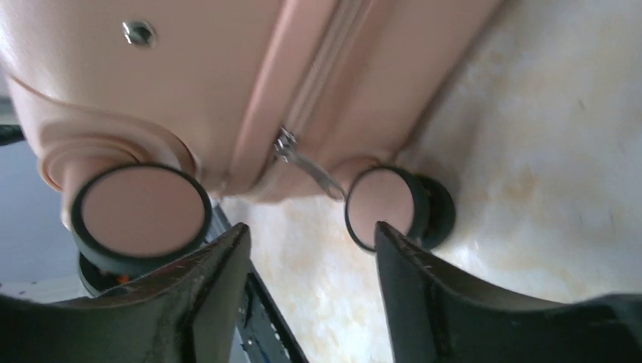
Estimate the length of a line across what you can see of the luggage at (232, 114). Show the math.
Actual size ≈ 20.2 cm
Edge pixels: (17, 114), (419, 114)
Size in pixels = 419 − 17 = 402 px
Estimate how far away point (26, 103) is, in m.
0.132
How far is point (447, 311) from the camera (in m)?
0.073
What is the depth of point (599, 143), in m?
0.144
